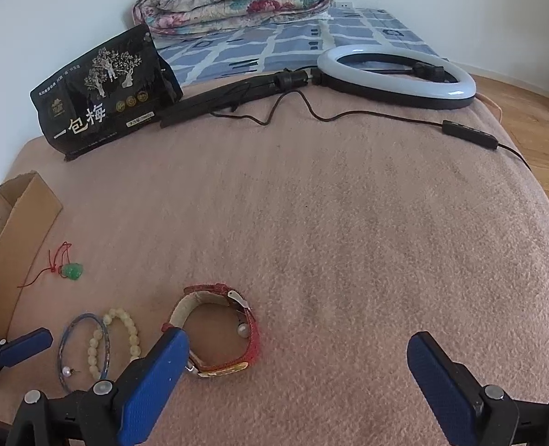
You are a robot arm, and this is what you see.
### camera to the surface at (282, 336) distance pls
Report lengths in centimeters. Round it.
16 centimeters

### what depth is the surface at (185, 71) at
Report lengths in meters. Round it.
0.57 meters

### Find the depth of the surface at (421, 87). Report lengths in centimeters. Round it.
29 centimeters

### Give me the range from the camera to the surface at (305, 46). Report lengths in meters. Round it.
0.57 meters

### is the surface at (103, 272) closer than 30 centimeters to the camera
yes

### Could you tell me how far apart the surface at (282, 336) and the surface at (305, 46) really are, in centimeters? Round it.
64 centimeters

